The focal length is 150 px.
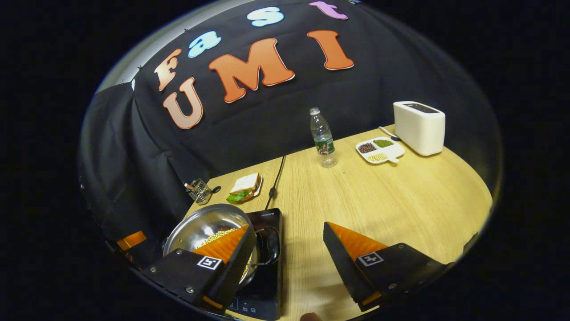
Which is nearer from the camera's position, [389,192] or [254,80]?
[389,192]

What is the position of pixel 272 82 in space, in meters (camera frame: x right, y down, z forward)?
(-0.060, -0.411, 0.538)

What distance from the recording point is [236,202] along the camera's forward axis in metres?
0.456

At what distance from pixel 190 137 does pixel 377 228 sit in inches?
36.37

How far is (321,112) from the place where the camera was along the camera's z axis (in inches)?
24.28

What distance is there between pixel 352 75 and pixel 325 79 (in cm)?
14.6

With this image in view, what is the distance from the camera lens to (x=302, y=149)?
0.721 meters

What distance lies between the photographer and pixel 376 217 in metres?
0.242

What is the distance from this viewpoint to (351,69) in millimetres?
477

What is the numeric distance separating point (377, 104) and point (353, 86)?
16.8cm

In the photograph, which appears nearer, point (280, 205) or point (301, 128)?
point (280, 205)

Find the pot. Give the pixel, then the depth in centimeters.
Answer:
(200, 227), 28.9 centimeters

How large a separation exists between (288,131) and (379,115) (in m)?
0.500

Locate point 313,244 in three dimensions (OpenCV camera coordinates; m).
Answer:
(0.057, 0.191, 0.249)

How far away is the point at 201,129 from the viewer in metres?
0.654

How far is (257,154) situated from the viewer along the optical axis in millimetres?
746

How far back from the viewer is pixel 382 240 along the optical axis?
187 mm
